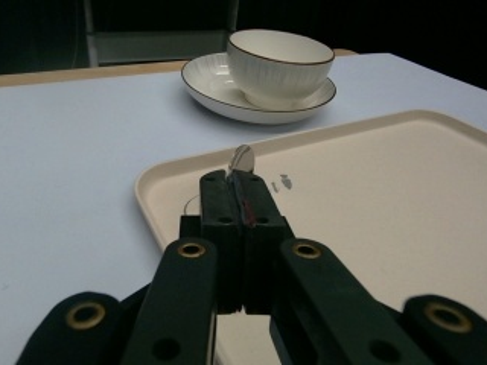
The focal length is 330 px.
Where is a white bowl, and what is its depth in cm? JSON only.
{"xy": [294, 52], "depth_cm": 39.2}
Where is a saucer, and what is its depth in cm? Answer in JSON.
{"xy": [210, 85], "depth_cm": 41.6}
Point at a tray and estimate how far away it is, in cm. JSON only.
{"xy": [394, 186], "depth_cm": 28.7}
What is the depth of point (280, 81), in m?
0.326
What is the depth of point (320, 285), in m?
0.061
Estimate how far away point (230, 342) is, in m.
0.170
